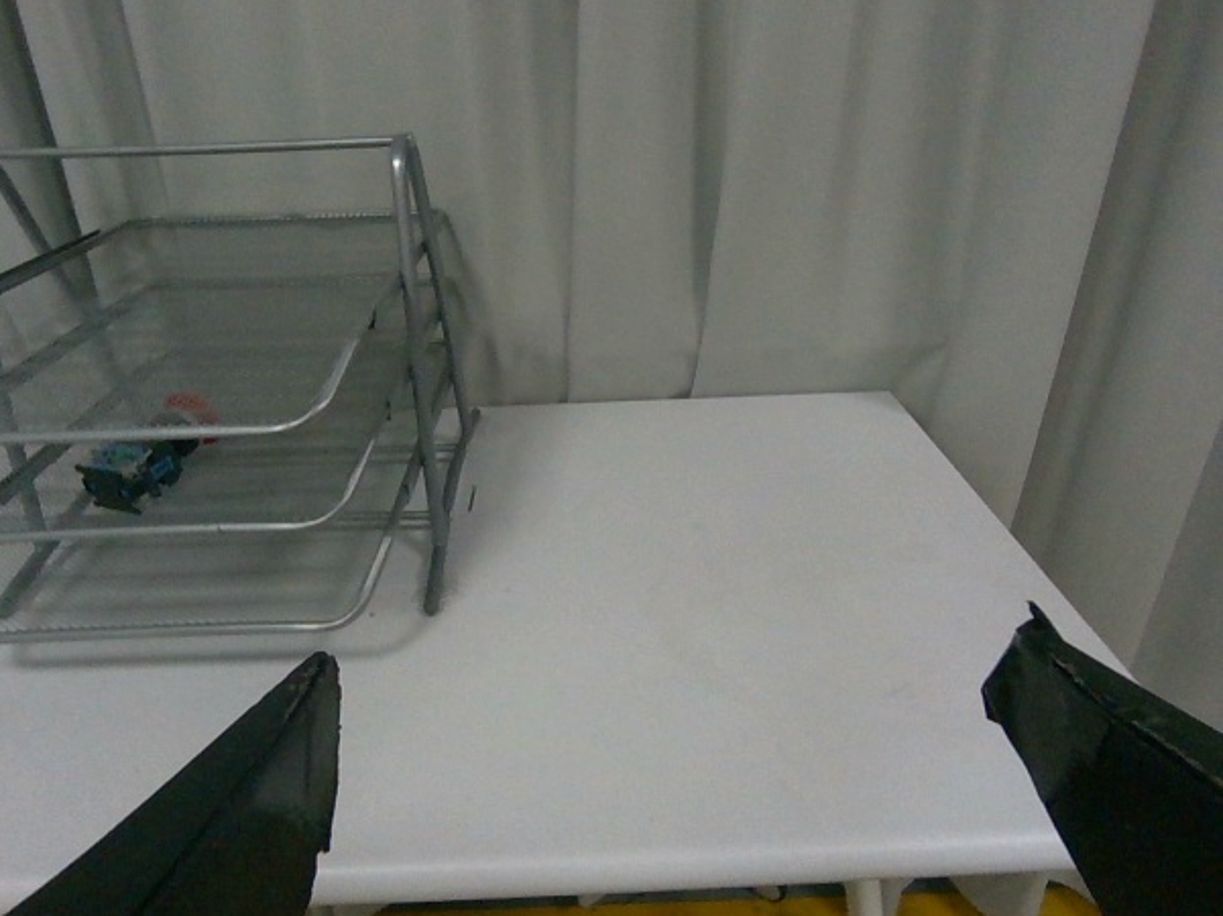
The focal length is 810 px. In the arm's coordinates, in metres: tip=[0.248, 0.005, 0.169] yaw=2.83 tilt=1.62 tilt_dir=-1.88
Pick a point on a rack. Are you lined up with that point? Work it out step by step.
Rack: pixel (420, 365)
Spot straight below the gripper: below the picture
Error right in the picture: about -0.111 m
Error up in the picture: about 0.410 m
Picture right, in the arm's axes = (cos(yaw), sin(yaw)) = (cos(2.83), sin(2.83)) = (-0.952, 0.307)
Picture up, in the arm's axes = (-sin(yaw), cos(yaw)) = (-0.307, -0.952)
Move = error right * picture right + error up * picture up = -0.111 * (-0.952, 0.307) + 0.410 * (-0.307, -0.952) = (-0.020, -0.424) m
Goal = tip + move = (0.248, 0.005) + (-0.020, -0.424) = (0.228, -0.419) m
Distance to move = sqrt((-0.020)^2 + (-0.424)^2) = 0.424 m
Lined up (within 0.02 m)? 0.424 >= 0.02, so no
